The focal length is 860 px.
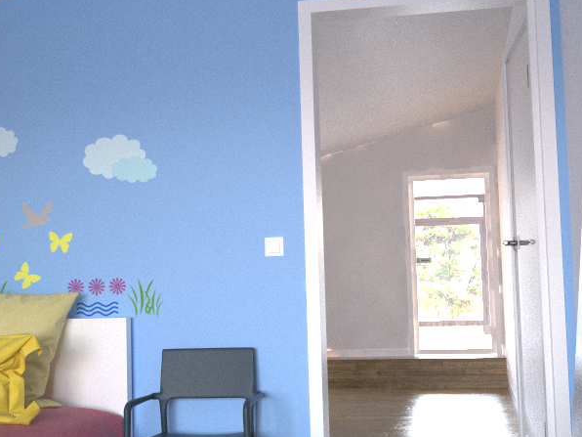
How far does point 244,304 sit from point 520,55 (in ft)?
5.44

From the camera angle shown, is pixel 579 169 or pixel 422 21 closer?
pixel 579 169

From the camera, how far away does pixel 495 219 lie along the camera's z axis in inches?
386

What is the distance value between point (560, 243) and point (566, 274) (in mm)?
123

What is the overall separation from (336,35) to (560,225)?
9.06ft

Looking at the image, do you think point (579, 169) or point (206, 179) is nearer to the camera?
point (579, 169)

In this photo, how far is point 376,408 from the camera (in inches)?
315

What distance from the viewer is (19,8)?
394cm

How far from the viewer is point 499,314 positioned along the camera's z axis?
9.74 metres

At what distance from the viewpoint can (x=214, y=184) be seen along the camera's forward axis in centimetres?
371

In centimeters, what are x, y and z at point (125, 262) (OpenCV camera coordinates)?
(-72, 19, 377)

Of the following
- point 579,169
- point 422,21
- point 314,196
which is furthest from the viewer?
point 422,21

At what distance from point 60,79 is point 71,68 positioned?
7cm

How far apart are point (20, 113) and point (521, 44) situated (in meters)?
2.27

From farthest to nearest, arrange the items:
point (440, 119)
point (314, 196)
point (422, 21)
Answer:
point (440, 119) → point (422, 21) → point (314, 196)

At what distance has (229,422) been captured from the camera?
3638mm

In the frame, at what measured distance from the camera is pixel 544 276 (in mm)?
3482

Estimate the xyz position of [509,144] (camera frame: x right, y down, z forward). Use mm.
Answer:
(1112, -378, 4384)

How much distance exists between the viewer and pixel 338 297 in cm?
1013

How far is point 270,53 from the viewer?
12.1ft

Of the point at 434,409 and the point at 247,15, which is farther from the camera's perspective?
the point at 434,409

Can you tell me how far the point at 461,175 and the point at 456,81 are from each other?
2078 mm

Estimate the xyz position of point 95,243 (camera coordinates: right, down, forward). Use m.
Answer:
(-0.86, 0.11, 3.80)
